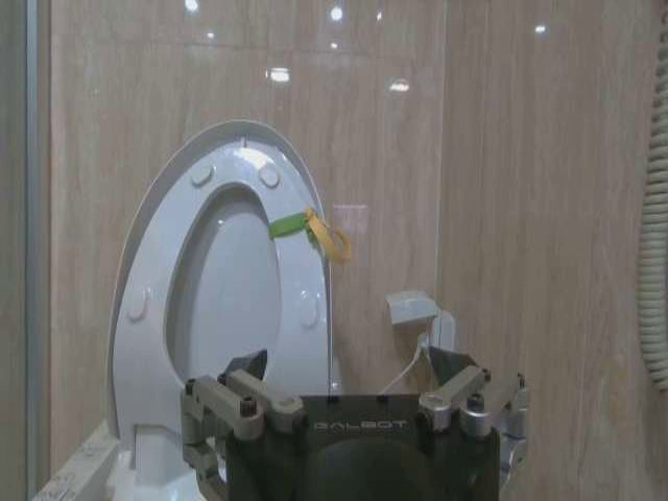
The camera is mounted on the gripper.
**If I'm looking through this camera, how far away is the spot at pixel (599, 238)? Roughly is fine. Reply in plain English.**
Looks like 39 cm.

**If I'm looking through this camera, how far away is the spot at pixel (388, 207)? Roughly is fine. Reply in plain English.**
Looks like 97 cm.

**If I'm looking through this camera, how far away is the spot at pixel (340, 314)? Roughly is fine. Reply in plain English.**
Looks like 96 cm.

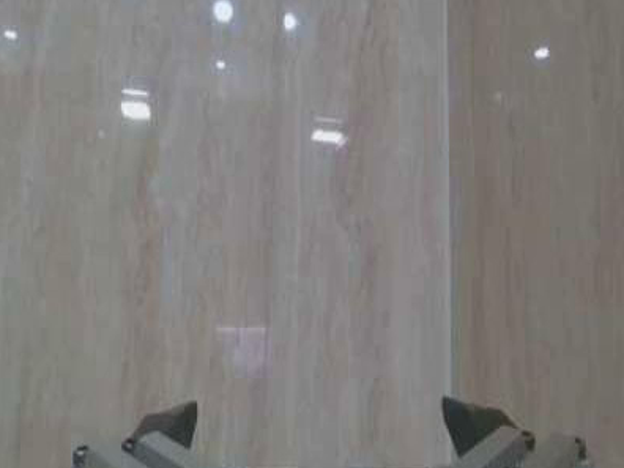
**If I'm looking through this camera, how far away is the spot at pixel (401, 257)? Roughly is fine. Reply in plain English.**
Looks like 55 cm.

**If I'm looking through this camera, how far away is the spot at pixel (153, 257)? Roughly is fine. Reply in plain English.**
Looks like 51 cm.

**If I'm looking through this camera, how far away is the spot at pixel (522, 200)? Roughly is fine. Reply in plain English.**
Looks like 42 cm.

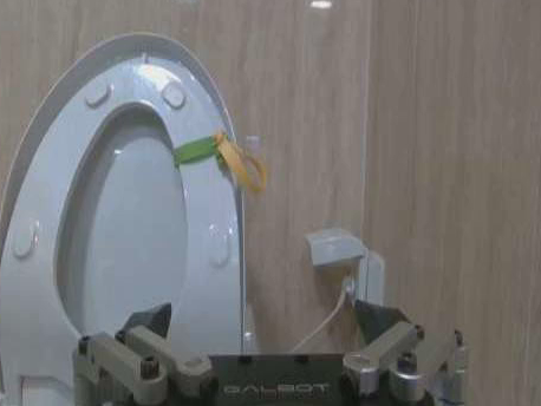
**If I'm looking through this camera, how far away is the spot at pixel (460, 58)? Roughly is fine. Reply in plain English.**
Looks like 57 cm.

**If I'm looking through this camera, how far away is the spot at pixel (379, 167)? Roughly is fine. Reply in plain English.**
Looks like 89 cm.

**If I'm looking through this camera, how far away is the spot at pixel (200, 47)? Roughly is fine. Reply in plain English.**
Looks like 94 cm.

